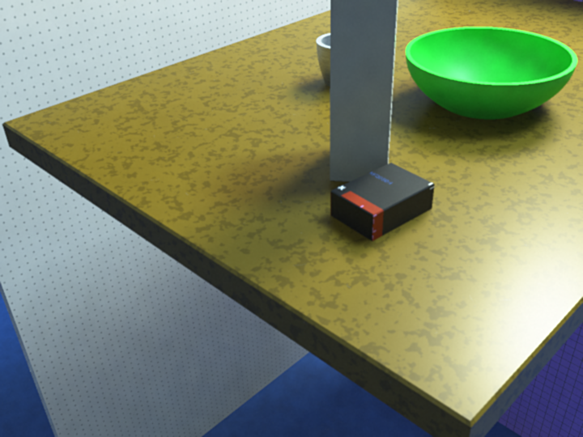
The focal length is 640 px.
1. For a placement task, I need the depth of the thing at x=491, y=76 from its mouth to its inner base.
4.8 centimetres
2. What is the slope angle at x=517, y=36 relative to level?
82°
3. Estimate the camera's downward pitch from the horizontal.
34°
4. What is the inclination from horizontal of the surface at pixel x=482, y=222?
0°
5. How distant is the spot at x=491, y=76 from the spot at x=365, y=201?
31.3 centimetres
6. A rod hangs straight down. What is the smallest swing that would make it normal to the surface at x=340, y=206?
90°
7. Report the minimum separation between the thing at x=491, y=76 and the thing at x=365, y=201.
12.2 centimetres
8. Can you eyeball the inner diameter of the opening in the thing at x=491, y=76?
15.4 centimetres
